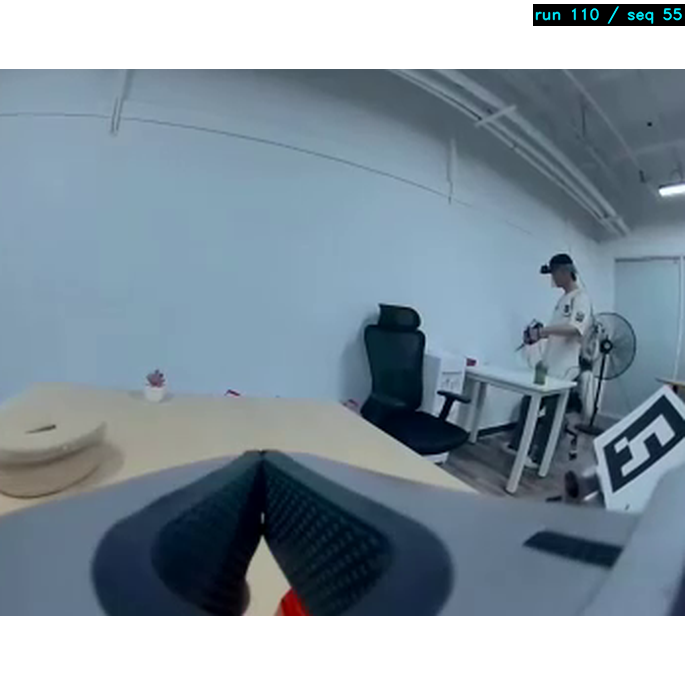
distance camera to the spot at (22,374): 3.5 ft.
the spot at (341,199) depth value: 6.2 ft.
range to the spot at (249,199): 5.2 ft.
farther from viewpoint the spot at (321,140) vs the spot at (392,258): The spot at (392,258).
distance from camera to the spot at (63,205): 3.5 ft.
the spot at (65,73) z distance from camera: 2.8 ft.
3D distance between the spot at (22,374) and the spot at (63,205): 3.4 ft.
